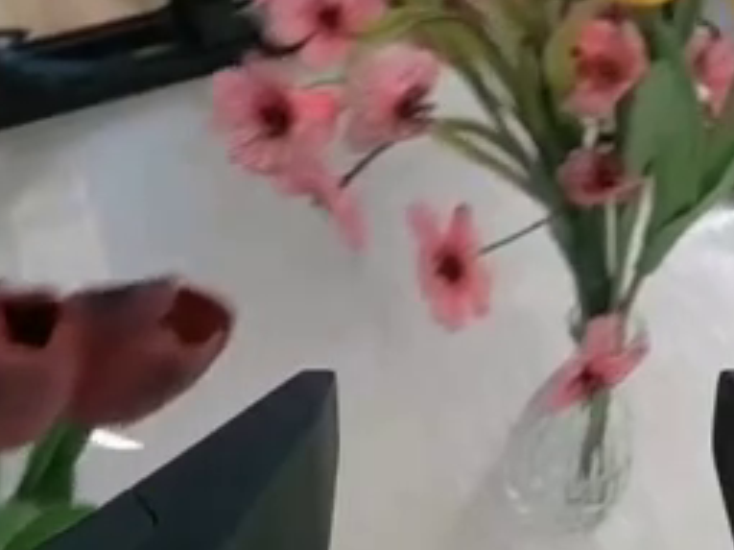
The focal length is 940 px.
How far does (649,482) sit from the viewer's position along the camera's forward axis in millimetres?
521

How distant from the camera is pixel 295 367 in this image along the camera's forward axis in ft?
1.901

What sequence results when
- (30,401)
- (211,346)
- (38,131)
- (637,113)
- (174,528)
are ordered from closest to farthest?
(174,528) < (30,401) < (211,346) < (637,113) < (38,131)

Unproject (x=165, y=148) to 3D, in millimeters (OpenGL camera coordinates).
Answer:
(-147, 94, -712)

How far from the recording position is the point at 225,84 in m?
0.255

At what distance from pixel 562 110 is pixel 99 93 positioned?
0.524 metres

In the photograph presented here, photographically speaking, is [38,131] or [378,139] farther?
[38,131]

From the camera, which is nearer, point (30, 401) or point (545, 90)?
point (30, 401)

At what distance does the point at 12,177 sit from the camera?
0.694m

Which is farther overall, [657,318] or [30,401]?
[657,318]

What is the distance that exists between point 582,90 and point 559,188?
0.055 metres

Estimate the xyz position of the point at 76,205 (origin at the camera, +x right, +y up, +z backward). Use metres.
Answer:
(-0.200, 0.048, -0.675)

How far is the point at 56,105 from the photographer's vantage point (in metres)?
0.734

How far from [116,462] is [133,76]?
33.5cm

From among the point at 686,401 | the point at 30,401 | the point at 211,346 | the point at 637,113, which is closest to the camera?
the point at 30,401

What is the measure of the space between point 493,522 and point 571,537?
0.140 feet

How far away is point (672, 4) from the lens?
29.8cm

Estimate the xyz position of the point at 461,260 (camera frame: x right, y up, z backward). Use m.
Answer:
(0.027, 0.004, -0.263)

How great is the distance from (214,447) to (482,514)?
0.451 metres

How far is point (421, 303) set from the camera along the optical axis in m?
0.607

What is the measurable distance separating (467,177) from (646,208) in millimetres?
330

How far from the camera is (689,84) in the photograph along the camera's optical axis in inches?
12.52

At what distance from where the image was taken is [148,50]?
30.19 inches
